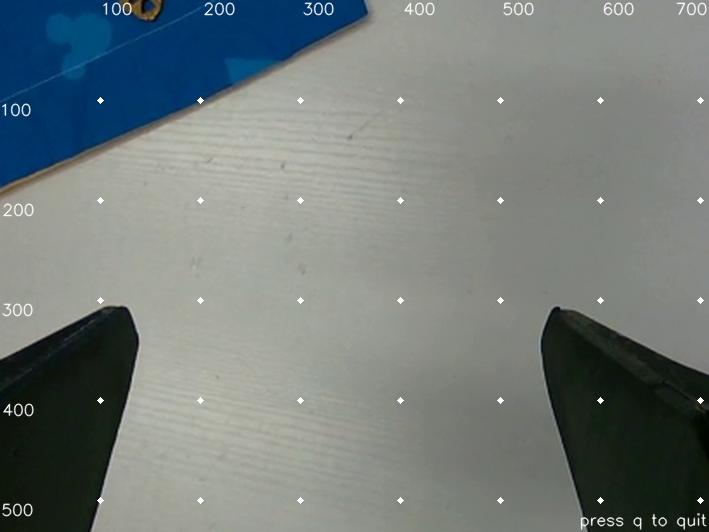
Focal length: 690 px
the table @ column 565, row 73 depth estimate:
12.6 inches.
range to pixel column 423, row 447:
12.9 inches.
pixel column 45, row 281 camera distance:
13.3 inches.
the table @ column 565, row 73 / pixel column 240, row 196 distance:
6.5 inches.
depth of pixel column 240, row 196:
13.0 inches.
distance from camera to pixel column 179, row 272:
13.1 inches.
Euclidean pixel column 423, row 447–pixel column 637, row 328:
4.5 inches.
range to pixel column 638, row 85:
12.5 inches.
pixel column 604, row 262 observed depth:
12.6 inches.
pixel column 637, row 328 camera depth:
12.6 inches.
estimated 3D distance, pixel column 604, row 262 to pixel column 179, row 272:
8.0 inches.
